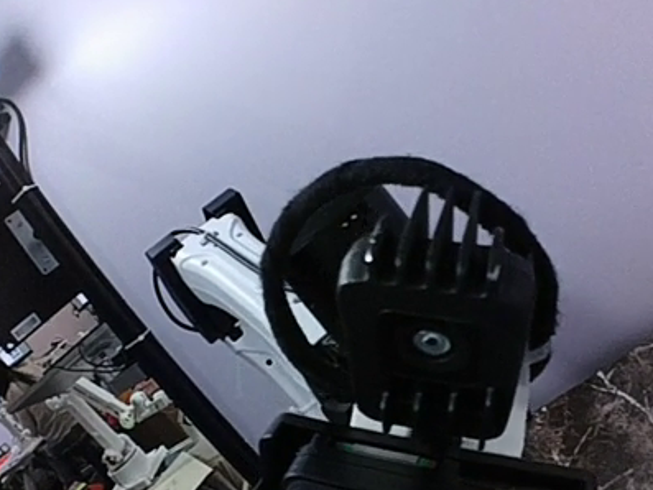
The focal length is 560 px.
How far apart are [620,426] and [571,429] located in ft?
0.221

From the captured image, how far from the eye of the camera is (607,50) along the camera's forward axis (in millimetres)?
581

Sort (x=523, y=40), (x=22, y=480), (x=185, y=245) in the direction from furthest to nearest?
(x=22, y=480), (x=523, y=40), (x=185, y=245)

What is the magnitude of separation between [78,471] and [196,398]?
9.770ft

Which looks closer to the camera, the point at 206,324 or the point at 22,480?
the point at 206,324

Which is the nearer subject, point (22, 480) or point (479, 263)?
point (479, 263)

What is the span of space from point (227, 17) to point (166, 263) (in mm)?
328

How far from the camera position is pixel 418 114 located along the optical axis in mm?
625

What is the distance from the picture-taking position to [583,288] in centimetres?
65.4

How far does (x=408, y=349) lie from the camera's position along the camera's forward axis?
0.110m

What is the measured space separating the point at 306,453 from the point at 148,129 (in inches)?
22.96

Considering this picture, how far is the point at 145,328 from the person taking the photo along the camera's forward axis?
73.0cm

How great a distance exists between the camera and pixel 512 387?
0.108 meters

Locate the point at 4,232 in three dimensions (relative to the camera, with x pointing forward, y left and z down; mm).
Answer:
(783, 502, -27)

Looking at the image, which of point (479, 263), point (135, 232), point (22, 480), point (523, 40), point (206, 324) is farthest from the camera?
point (22, 480)

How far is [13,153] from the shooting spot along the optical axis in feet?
2.232

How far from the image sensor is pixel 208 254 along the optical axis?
0.421m

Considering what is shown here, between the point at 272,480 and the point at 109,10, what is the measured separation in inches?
25.10

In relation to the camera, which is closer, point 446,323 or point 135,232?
point 446,323

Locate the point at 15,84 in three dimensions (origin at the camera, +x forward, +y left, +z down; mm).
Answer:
(658, 413, -220)

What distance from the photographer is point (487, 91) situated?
61.0cm

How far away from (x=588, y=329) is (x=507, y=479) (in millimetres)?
594

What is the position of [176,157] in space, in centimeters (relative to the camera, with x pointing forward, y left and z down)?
(66.5, 18.1, -10.8)
